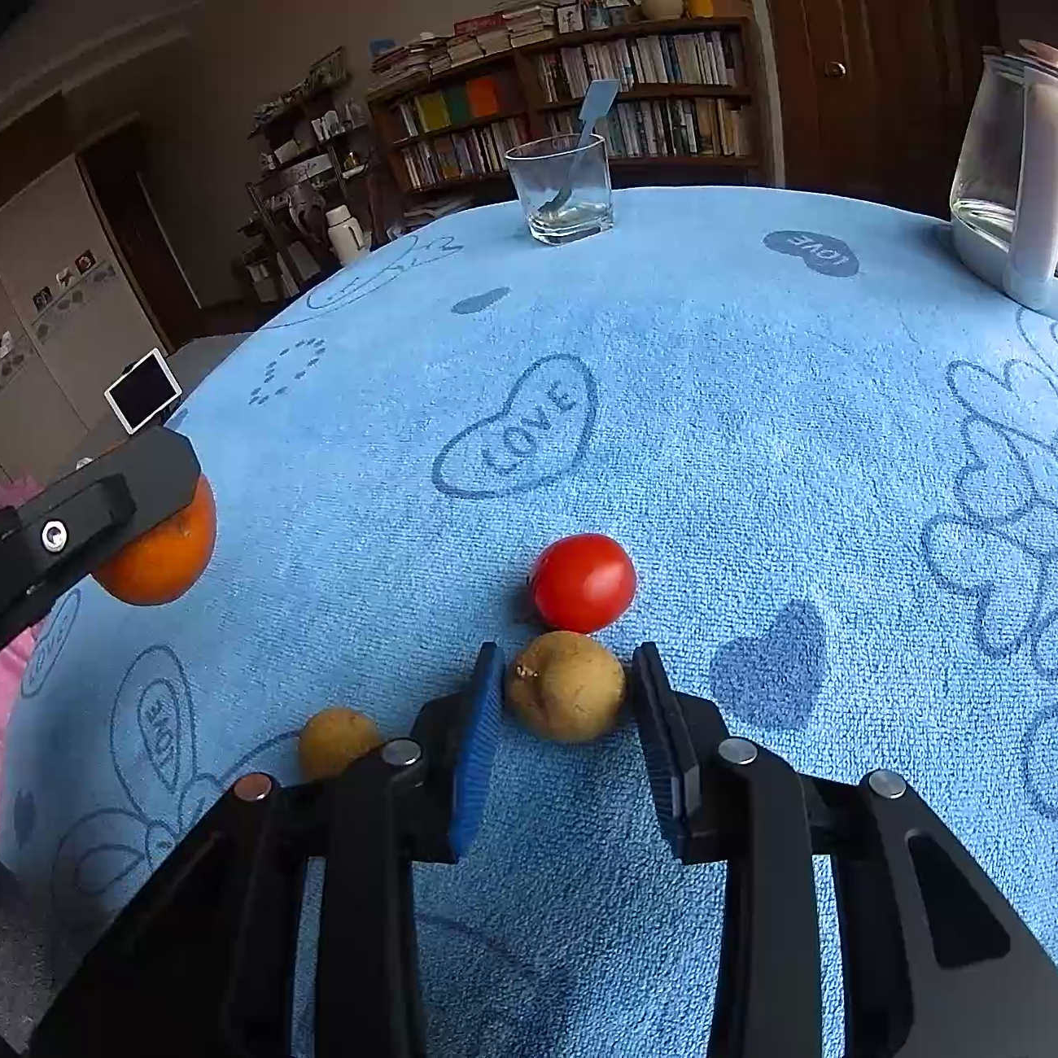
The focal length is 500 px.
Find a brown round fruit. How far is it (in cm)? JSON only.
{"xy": [566, 686], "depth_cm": 10.5}
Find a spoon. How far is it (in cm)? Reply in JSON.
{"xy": [562, 200], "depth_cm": 30.8}
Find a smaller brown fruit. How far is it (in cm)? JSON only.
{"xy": [336, 739], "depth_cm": 10.7}
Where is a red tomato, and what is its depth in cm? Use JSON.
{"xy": [584, 583], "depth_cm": 12.4}
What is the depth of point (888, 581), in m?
0.13
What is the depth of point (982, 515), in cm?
12.7
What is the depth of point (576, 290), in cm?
25.9
